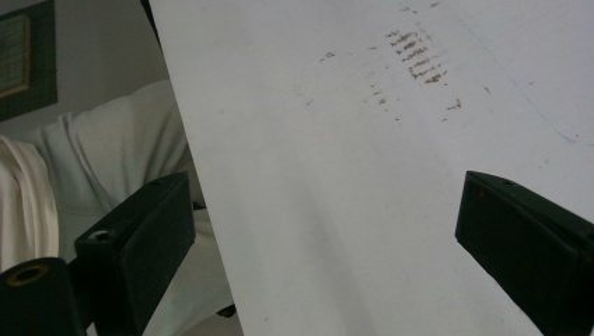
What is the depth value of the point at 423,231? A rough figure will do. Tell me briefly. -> Relative to the camera, the point at 423,231 sits at a depth of 0.24 metres.
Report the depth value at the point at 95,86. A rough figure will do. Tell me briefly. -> Seen from the camera, the point at 95,86 lies at a depth of 1.18 metres.
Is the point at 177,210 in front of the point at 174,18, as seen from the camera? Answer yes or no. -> yes
